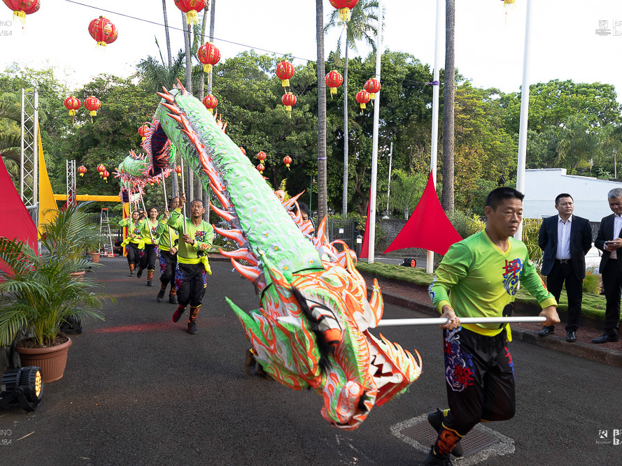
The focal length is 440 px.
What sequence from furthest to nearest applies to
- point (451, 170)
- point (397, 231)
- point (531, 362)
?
point (397, 231) > point (451, 170) > point (531, 362)

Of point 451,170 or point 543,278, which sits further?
point 451,170

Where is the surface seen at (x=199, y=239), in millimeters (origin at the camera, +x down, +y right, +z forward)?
(85, -1510, 5942)

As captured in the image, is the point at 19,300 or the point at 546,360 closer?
the point at 19,300

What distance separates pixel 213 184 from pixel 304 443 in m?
2.32

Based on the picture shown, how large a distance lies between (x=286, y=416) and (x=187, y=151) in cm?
294

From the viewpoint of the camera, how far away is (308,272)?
10.3 feet

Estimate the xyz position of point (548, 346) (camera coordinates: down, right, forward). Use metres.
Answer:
(1.47, 3.06, 5.71)

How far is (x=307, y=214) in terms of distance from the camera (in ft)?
23.0

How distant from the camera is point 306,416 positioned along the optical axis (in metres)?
3.61

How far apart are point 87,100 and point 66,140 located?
20.4m

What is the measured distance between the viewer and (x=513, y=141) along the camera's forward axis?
35.5 meters

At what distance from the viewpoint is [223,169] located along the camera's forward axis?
13.7 ft

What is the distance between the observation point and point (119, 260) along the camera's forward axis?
17.3 meters

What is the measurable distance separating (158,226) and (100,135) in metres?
21.6

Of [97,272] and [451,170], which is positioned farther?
[97,272]

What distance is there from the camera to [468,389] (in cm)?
261

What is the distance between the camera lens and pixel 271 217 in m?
3.67

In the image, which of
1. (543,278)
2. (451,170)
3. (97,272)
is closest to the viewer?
(543,278)

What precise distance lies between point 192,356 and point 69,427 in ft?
5.86

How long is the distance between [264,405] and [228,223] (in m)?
1.63

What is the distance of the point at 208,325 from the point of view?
6532mm

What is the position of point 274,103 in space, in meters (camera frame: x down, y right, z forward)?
(-8.16, -2.29, 27.51)
